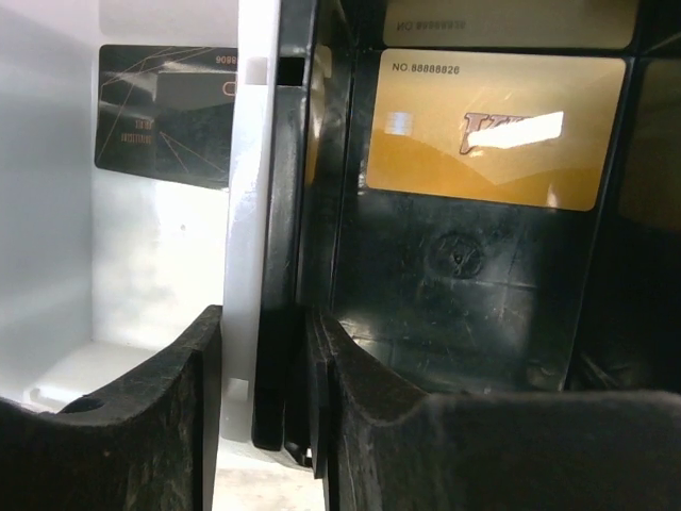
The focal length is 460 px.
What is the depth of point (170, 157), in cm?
21.2
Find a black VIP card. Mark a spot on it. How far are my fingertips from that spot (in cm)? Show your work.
Where the fingertips would meet: pixel (267, 315), depth ≈ 14.9 cm
Black VIP card: pixel (167, 84), depth ≈ 20.7 cm
Forward = object depth - fingertip depth = 20.7 - 14.9 = 5.8 cm
Right of the fingertips ≈ -4.8 cm
Down from the fingertips ≈ -9.7 cm
Straight-line distance = √(forward² + right² + down²) = √(5.8² + (-4.8)² + (-9.7)²) = 12.3 cm
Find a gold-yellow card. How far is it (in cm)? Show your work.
Pixel: (493, 121)
Edges: (375, 112), (610, 136)
Apparent size = √((610 - 375)² + (136 - 112)²) = 236 px
Real size ≈ 9.0 cm
Distance = focal length × real size / apparent size = 460 × 9.0 / 236 = 17.5 cm
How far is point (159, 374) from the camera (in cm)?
8.9
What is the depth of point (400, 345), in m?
0.205
